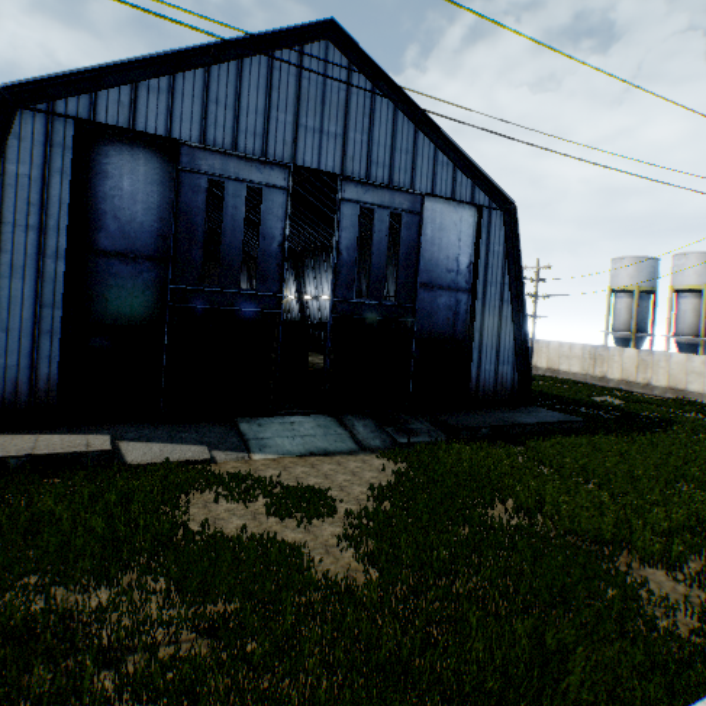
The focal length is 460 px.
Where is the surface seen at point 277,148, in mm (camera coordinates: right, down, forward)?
(-3172, -8560, 18430)

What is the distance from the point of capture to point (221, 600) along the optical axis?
8.32m

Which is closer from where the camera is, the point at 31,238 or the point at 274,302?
the point at 31,238

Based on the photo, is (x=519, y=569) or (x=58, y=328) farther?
(x=58, y=328)

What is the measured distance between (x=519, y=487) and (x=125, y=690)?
12.0m

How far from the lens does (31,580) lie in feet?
27.3

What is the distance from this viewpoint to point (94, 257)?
16.0m

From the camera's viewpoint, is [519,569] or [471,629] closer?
[471,629]

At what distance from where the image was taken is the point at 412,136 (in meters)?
21.7

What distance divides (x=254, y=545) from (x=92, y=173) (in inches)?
552

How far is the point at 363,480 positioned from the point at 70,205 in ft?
44.1

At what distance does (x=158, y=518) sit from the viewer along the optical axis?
11.0 m

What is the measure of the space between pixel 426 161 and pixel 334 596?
19722 mm

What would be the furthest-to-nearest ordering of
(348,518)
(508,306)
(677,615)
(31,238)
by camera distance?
(508,306)
(31,238)
(348,518)
(677,615)

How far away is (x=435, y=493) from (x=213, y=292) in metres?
10.8

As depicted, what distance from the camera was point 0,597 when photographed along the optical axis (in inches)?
302

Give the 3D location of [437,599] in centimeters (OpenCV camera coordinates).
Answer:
(150, 448, 913)

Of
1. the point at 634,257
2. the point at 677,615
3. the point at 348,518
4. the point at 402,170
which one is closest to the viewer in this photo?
the point at 677,615

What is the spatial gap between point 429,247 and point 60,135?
1621cm

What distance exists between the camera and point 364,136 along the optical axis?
66.9 feet

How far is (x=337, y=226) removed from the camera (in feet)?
65.5

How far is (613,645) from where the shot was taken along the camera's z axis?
314 inches

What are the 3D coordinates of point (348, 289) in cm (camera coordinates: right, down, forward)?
(-27, -296, 2069)
